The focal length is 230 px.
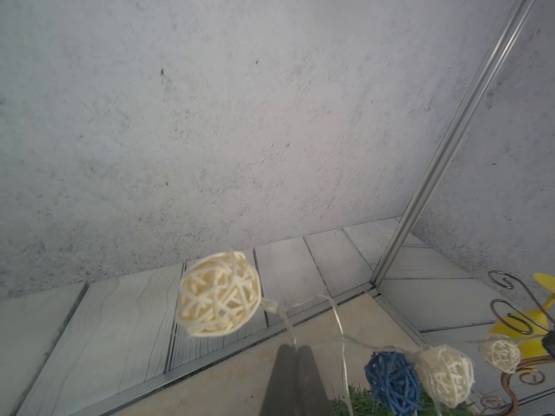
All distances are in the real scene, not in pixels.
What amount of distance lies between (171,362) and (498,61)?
89.4 cm

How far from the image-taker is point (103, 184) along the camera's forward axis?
26.2 cm

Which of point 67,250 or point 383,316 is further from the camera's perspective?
point 383,316

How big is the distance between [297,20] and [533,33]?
1.803 ft

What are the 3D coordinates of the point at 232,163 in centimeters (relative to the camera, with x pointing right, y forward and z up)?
(-6.3, 33.9, 5.8)

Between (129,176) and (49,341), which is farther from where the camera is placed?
(49,341)

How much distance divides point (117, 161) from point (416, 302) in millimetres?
831

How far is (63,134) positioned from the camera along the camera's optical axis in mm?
224

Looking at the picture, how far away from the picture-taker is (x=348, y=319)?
65.0 centimetres

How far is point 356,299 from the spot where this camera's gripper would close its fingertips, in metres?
0.714

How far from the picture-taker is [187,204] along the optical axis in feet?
1.090

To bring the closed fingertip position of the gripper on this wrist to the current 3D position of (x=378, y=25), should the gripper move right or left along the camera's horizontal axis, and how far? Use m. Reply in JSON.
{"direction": "right", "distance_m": 0.144}

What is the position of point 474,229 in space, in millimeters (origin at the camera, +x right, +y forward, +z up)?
(508, 575, -52)

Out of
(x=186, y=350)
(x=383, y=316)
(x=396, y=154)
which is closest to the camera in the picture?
(x=186, y=350)

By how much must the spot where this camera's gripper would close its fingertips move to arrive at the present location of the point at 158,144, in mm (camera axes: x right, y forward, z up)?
(-137, 181, 122)

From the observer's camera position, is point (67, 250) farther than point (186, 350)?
No

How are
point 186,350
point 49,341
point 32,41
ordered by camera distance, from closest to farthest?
point 32,41 → point 49,341 → point 186,350

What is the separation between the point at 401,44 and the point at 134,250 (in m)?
0.505

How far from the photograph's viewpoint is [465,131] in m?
0.569

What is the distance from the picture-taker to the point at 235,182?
0.359 m

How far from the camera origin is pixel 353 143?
0.452 m

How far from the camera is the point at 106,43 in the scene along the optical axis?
0.211 metres

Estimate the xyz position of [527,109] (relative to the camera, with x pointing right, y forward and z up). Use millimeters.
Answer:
(534, 482, 199)

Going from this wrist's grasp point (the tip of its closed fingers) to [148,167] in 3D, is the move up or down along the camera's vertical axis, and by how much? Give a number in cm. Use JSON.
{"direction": "up", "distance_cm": 9.8}

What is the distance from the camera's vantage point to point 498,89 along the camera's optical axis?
521 mm

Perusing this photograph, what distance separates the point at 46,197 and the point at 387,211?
0.675 metres

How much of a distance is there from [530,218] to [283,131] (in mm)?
577
